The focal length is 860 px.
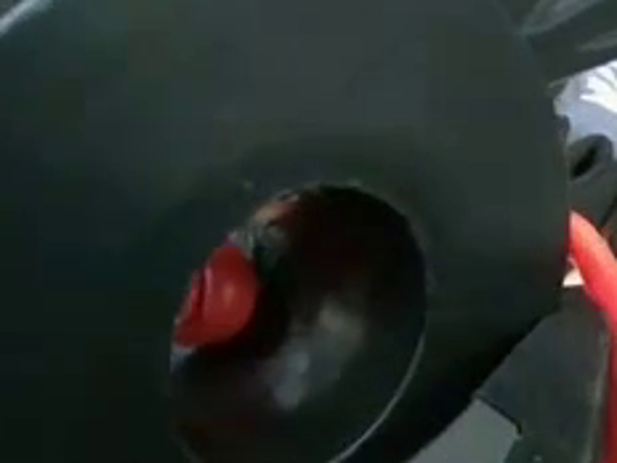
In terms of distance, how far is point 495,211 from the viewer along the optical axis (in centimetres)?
8.6

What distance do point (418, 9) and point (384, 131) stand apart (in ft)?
0.038

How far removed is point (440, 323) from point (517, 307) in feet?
0.034

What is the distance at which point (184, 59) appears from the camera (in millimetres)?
69

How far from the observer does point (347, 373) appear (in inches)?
3.55

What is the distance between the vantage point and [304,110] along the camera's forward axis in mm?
74

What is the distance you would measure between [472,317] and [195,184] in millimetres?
32

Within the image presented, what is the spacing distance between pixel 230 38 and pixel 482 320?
0.127 feet

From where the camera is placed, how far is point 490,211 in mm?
86

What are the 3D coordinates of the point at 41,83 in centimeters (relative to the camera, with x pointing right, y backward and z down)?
(-1.8, -6.6, -1.1)

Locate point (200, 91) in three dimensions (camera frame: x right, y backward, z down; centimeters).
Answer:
(-0.8, -7.0, -1.1)

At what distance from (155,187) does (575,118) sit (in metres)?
0.332

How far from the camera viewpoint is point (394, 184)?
79 mm

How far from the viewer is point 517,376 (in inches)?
3.07

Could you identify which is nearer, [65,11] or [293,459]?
[65,11]

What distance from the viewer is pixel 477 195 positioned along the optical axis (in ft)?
0.276

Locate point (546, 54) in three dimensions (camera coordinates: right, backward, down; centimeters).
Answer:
(3.2, -11.3, -2.4)

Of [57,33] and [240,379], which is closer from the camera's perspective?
[57,33]

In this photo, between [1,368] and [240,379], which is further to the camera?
[240,379]

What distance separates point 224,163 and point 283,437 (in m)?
0.031

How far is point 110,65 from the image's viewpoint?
0.068 m
